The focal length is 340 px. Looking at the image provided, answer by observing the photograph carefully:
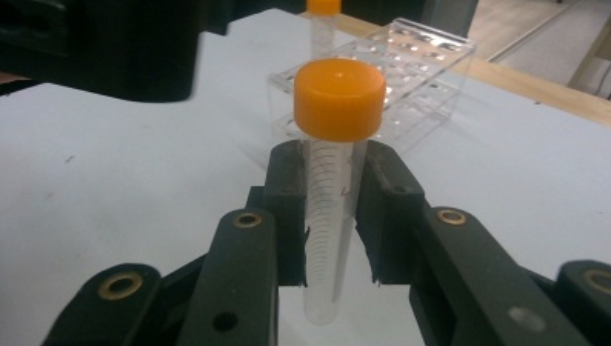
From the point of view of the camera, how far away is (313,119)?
0.07 metres

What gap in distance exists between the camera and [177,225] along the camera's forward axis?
0.757ft

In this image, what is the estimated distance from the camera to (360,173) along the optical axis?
84 millimetres

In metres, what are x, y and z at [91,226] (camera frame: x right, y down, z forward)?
(-0.148, 0.037, 0.230)

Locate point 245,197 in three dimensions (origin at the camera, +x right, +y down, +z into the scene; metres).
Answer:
(-0.045, 0.018, 0.249)

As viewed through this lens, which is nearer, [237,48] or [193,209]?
[193,209]

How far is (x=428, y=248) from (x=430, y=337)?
0.064ft

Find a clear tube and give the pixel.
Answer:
(330, 242)

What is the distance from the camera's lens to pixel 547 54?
6.433ft

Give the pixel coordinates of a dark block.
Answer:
(96, 34)

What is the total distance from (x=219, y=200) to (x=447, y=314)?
20.1cm

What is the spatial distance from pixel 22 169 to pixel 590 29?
10.055 feet

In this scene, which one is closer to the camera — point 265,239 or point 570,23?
point 265,239

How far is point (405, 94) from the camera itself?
0.22m

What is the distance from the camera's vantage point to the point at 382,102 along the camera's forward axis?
70 millimetres

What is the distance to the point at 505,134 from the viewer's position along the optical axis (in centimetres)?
30.0

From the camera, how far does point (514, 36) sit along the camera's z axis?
2135mm

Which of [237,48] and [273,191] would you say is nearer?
[273,191]

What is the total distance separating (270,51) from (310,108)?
0.38m
